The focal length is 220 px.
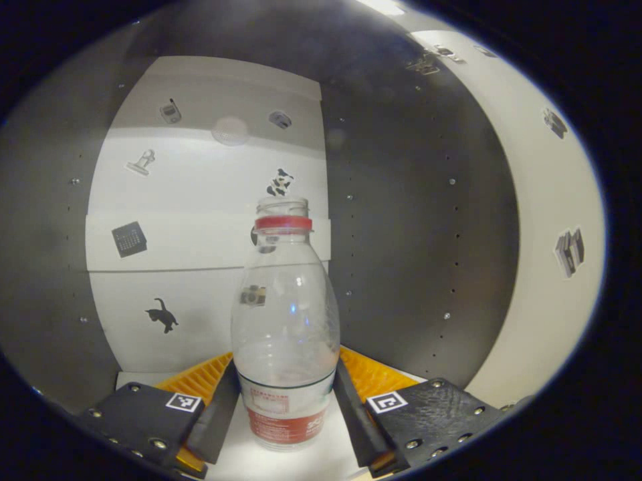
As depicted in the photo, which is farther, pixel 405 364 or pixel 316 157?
pixel 316 157

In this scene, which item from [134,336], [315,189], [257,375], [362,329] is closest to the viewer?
[257,375]

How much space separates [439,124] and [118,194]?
0.409m

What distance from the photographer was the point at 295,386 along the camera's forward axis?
88 millimetres

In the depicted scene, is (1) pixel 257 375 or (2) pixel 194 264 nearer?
(1) pixel 257 375

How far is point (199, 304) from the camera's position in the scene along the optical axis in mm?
246

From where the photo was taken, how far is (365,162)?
301 mm

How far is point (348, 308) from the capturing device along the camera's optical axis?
33.1 centimetres

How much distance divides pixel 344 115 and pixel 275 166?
168mm

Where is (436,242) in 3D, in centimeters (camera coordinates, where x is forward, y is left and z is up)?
(22.1, -13.3, -0.2)

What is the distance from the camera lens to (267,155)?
30.7 cm

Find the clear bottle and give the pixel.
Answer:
(284, 334)

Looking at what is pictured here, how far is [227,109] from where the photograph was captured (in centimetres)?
26.0

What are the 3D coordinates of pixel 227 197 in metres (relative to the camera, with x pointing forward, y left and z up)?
(0.269, 0.128, 0.069)

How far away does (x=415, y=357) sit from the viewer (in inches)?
8.90

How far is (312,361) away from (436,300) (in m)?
0.185

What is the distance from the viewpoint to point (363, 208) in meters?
0.312

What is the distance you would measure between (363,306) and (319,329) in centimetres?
22.7
